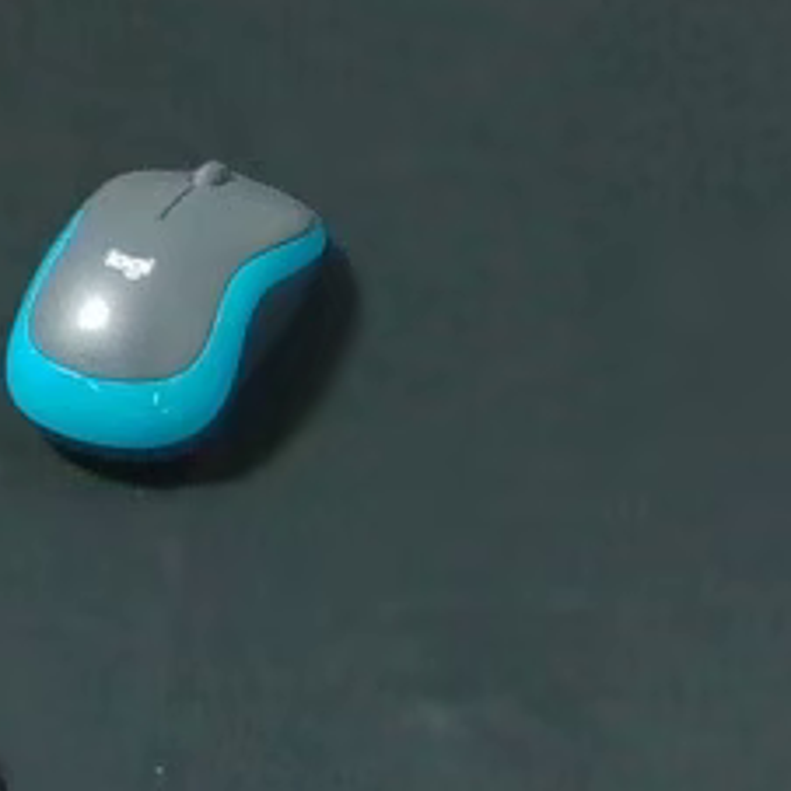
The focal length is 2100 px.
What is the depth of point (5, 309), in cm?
54.4
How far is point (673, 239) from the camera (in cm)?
55.6
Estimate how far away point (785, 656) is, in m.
0.464
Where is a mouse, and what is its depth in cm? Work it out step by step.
Location: (180, 271)
Opposite edges: (58, 241), (250, 369)
Apparent size = √((250 - 58)² + (369 - 241)²) = 231 px
True size ≈ 5.6 cm
Distance = focal length × true size / apparent size = 2100 × 5.6 / 231 = 50.9 cm
